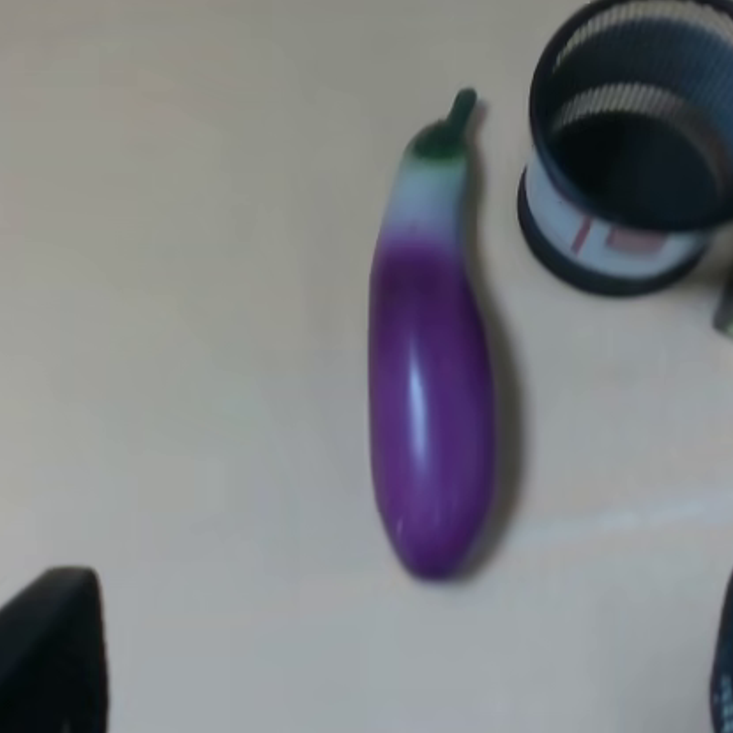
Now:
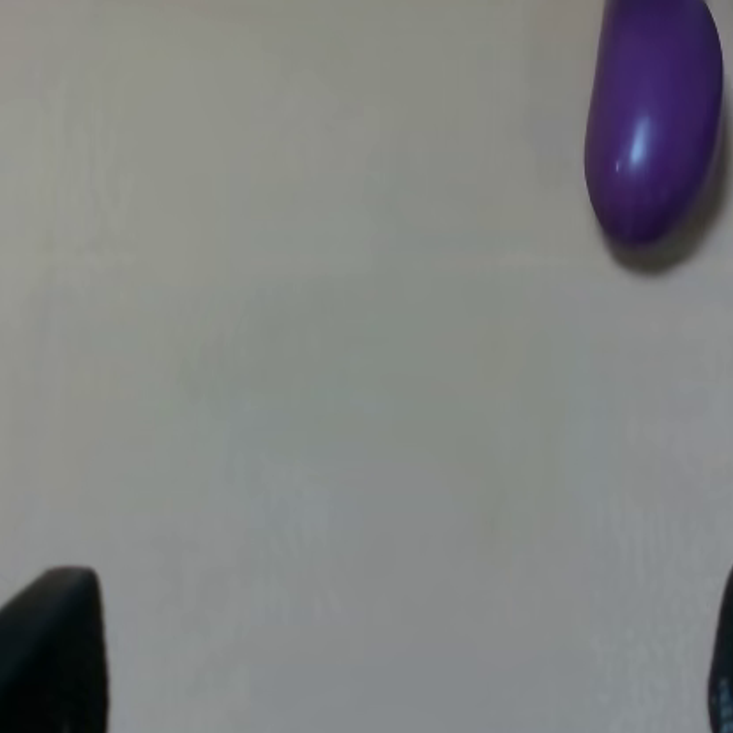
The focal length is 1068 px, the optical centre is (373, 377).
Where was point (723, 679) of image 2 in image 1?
on the gripper
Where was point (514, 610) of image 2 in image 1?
out of view
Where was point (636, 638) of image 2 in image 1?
out of view
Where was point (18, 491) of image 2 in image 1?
out of view
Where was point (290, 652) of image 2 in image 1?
out of view
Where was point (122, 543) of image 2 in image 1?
out of view
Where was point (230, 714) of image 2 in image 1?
out of view
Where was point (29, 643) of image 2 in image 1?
on the gripper
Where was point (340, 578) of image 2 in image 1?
out of view
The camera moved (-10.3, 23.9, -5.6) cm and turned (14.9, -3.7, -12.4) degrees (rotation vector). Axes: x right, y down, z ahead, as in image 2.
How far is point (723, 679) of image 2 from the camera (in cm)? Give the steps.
Same point in image 1: it moves with the camera, so can't triangulate
Depth: about 10.9 cm
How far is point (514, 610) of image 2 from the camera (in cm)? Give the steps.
Same point in image 1: out of view, so can't triangulate
Depth: about 34.2 cm
